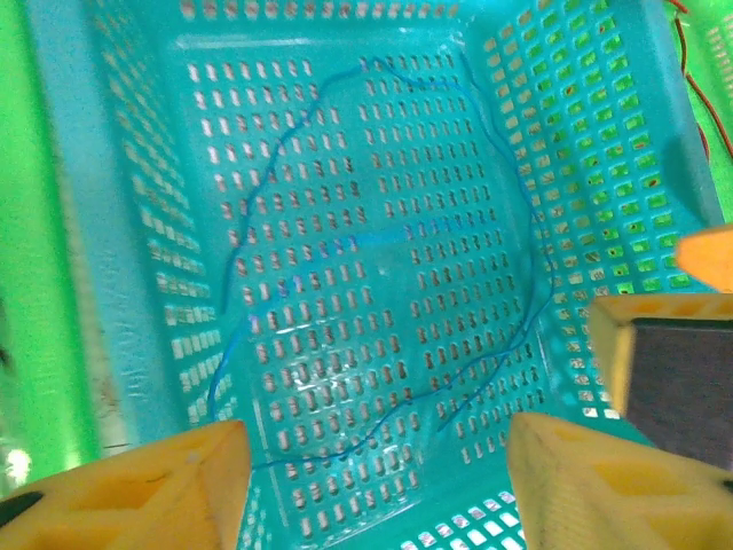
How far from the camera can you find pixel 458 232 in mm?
277

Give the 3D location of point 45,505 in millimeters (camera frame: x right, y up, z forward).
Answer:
(-46, -33, 63)

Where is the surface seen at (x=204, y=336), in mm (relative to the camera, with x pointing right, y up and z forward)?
(-70, -26, 188)

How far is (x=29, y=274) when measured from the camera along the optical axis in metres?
0.113

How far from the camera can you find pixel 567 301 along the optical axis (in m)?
0.269

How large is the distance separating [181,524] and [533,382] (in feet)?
0.837

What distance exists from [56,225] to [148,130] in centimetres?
7.1

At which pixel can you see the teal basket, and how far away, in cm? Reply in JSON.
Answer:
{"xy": [127, 288], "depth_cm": 12.4}

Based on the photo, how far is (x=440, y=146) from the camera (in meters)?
0.280

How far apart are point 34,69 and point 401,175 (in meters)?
0.184

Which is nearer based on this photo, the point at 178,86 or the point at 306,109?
the point at 178,86

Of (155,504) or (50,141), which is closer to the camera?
(155,504)

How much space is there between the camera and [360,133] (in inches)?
10.27

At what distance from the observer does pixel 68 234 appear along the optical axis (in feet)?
0.390

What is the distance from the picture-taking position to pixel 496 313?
0.922 ft

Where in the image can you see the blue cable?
[553,281]

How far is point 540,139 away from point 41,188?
9.80 inches

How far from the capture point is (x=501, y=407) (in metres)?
0.273

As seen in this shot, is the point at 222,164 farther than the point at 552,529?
Yes
